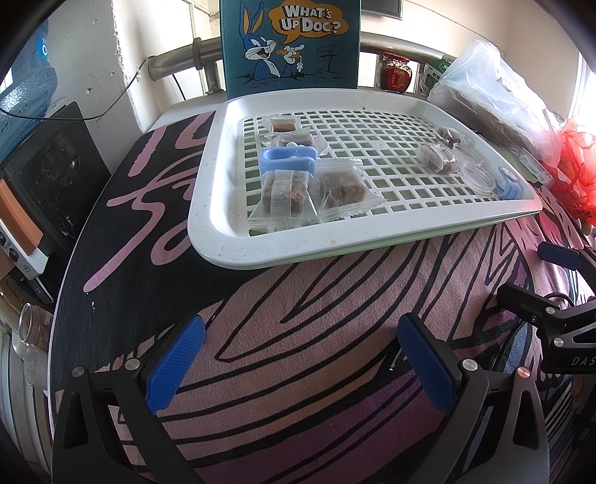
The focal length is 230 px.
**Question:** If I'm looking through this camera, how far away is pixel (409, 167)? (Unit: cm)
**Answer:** About 18 centimeters.

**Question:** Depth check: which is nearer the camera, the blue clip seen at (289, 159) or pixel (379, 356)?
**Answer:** Pixel (379, 356).

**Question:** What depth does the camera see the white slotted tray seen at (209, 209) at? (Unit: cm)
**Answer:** About 11 centimeters.

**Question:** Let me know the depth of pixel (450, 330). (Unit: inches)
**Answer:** About 4 inches.

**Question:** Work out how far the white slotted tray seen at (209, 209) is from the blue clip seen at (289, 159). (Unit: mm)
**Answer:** About 65 millimeters.

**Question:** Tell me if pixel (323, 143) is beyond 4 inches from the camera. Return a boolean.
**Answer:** True

